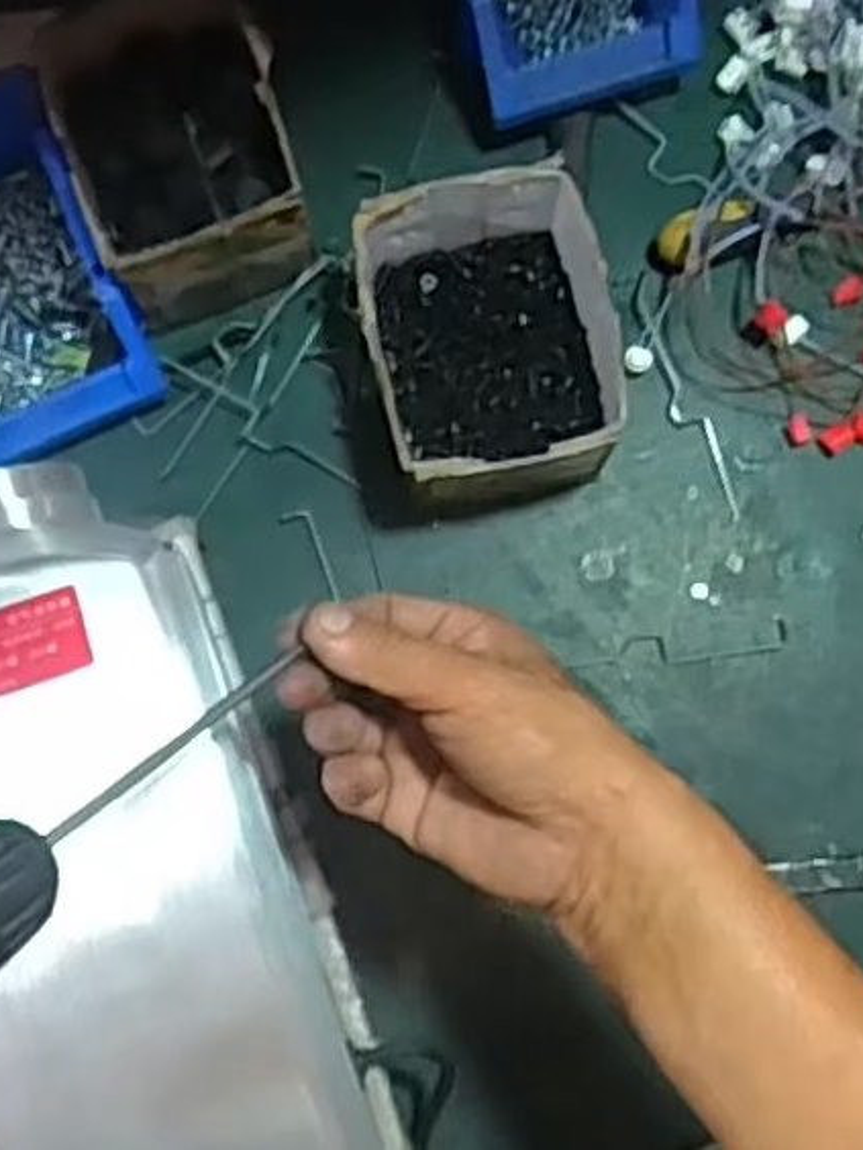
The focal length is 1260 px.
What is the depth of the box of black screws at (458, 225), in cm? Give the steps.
Edge pixels: (464, 173), (527, 493)
Physical span ≈ 16.8 cm
Apparent span = √((527 - 464)² + (493 - 173)²) = 326 px
Distance = focal length × physical span / apparent span = 1260 × 16.8 / 326 = 64.9 cm
